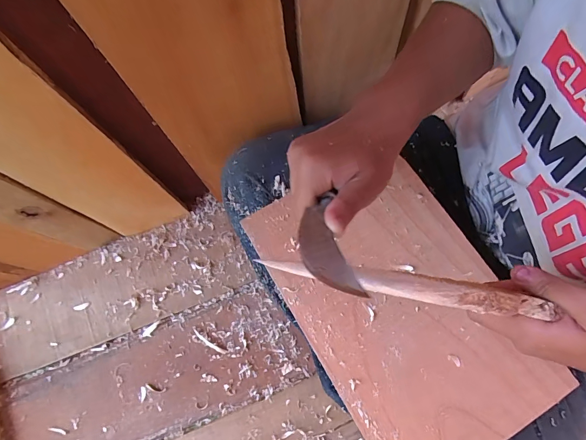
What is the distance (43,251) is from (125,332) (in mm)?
175

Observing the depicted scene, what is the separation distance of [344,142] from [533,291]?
17.6 centimetres

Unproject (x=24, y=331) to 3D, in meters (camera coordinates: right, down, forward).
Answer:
(-0.438, 0.187, 0.605)

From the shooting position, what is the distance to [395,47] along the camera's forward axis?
1.508 feet

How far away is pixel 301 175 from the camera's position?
0.853 ft

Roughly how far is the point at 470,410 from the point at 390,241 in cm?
18.4

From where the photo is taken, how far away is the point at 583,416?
0.33 metres

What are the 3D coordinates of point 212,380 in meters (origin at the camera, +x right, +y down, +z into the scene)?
(-0.128, 0.261, 0.562)

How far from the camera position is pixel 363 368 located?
1.105ft

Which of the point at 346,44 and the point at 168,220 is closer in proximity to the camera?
the point at 346,44

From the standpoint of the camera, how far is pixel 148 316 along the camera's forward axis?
1.957ft

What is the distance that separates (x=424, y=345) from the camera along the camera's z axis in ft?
1.11

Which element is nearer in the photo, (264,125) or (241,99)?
(241,99)

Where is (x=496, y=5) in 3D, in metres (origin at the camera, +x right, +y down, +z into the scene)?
(0.172, -0.178, 0.297)

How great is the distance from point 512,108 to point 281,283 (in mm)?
278

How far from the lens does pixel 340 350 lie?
0.34m

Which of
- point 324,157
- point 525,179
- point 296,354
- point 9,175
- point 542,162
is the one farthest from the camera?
point 296,354

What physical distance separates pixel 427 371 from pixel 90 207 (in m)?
0.48

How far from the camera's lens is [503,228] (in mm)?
353

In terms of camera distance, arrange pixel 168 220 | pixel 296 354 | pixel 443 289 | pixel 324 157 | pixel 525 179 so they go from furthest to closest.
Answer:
pixel 168 220 > pixel 296 354 > pixel 525 179 > pixel 324 157 > pixel 443 289

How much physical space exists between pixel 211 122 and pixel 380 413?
379 millimetres

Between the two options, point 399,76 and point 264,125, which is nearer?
point 399,76

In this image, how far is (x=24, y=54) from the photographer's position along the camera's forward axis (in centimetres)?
31.4
